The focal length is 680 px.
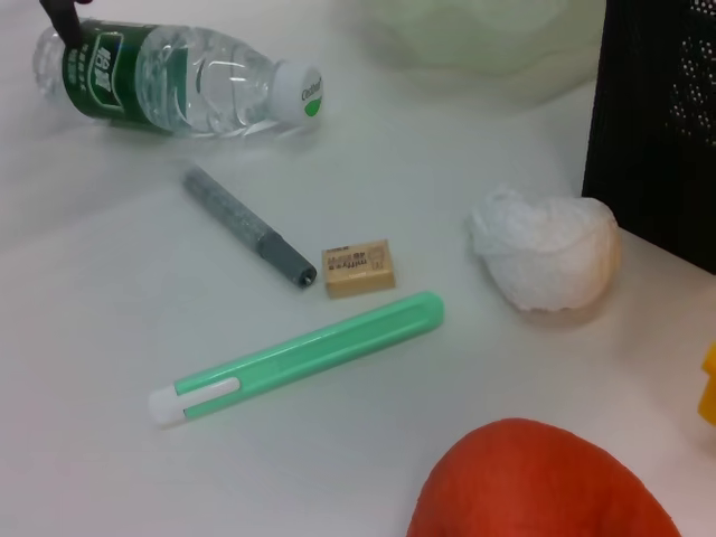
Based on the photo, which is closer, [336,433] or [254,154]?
[336,433]

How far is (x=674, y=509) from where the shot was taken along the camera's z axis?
228 millimetres

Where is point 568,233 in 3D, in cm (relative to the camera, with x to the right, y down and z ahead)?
(7.9, -1.4, 26.5)

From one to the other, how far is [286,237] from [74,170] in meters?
0.154

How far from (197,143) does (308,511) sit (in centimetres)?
24.6

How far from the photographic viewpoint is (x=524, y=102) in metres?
0.393

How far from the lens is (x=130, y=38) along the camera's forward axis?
38.5 centimetres

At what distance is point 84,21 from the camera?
40.8cm

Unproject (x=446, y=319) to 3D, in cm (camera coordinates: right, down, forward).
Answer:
(3.5, 2.1, 29.3)

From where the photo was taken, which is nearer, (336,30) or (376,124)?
(376,124)

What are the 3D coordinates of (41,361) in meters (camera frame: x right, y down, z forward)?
(-0.146, 0.041, 0.308)

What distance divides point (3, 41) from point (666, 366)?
0.534m

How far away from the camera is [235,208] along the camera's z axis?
35.0 centimetres

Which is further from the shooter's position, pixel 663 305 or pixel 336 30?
pixel 336 30

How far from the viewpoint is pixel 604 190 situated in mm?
310

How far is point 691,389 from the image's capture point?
0.256 metres

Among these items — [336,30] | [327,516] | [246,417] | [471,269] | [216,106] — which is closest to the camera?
[327,516]

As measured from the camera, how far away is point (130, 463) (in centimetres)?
26.7

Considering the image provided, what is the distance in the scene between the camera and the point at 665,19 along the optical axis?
23.9 cm

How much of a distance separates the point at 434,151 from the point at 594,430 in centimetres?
18.1

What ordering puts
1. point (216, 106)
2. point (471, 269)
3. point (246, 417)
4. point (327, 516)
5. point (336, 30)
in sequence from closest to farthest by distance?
point (327, 516) → point (246, 417) → point (471, 269) → point (216, 106) → point (336, 30)

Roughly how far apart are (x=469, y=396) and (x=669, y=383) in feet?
0.247

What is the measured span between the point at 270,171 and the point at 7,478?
0.649 ft
